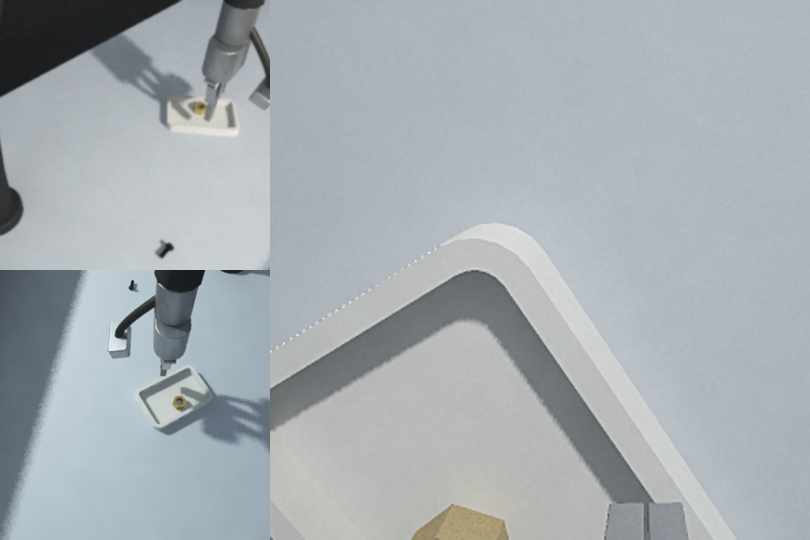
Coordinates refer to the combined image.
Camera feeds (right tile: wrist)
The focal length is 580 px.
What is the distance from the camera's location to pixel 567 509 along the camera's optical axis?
0.163 m

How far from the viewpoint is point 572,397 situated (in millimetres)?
153

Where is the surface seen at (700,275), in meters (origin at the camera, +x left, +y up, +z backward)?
(-0.040, -0.001, -0.141)

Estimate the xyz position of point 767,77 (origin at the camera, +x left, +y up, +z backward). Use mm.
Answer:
(-52, 44, -126)

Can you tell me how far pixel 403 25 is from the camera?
139 mm

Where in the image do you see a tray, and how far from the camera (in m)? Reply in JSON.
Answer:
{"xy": [448, 417], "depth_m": 0.161}

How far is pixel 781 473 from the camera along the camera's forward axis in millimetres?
152

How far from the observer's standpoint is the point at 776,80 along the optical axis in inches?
4.94

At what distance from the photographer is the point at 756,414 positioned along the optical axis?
14.9 centimetres

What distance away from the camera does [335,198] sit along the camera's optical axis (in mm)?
153

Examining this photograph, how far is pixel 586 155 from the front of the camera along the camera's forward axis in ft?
0.455

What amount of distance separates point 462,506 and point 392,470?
0.021m
